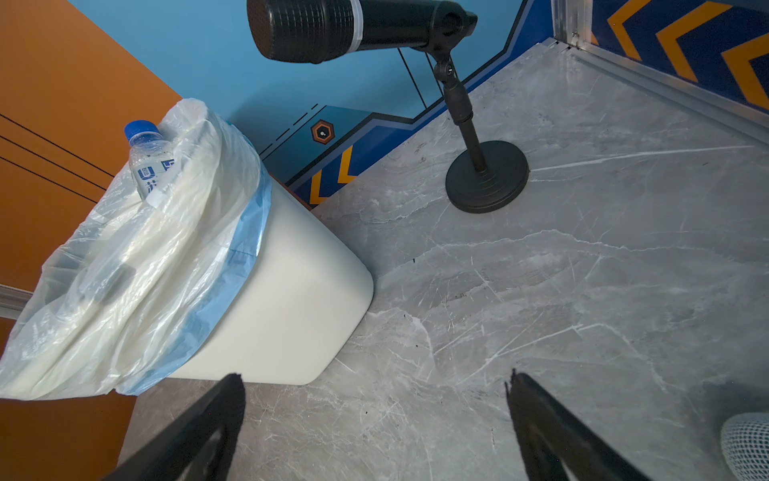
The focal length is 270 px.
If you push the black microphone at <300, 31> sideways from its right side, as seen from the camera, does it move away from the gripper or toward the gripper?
away from the gripper
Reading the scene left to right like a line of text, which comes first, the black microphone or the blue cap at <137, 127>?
the blue cap
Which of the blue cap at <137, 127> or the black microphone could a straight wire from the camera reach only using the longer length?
the blue cap
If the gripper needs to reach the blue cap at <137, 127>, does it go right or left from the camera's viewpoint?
left
